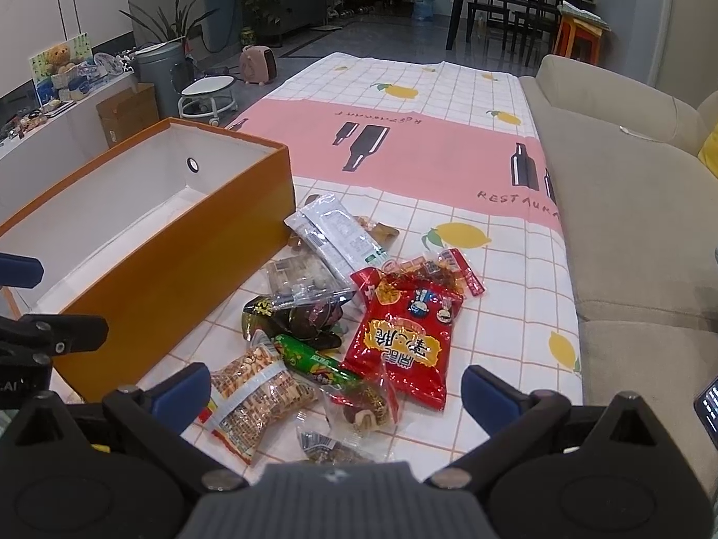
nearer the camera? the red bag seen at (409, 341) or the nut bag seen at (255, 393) The closer one is the nut bag.
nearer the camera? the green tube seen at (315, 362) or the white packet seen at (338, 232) The closer one is the green tube.
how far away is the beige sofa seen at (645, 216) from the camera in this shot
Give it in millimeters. Roughly 482 mm from the viewpoint.
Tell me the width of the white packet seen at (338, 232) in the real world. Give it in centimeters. It's about 3.6 cm across.
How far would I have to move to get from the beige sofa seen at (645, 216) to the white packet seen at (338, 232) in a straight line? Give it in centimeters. I'd say 50.6 cm.
